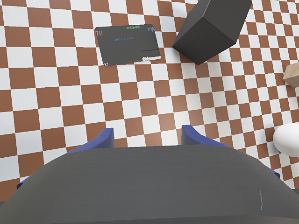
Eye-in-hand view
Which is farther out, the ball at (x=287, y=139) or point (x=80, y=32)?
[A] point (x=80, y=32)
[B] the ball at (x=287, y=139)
B

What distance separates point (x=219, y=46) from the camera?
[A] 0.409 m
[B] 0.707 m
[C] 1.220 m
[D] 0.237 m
D

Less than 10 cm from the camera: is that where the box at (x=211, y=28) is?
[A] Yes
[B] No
B

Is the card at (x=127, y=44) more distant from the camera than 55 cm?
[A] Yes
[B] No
B

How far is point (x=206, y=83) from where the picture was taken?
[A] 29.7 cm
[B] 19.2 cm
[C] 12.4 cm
A

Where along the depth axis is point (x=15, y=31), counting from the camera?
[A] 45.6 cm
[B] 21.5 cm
B

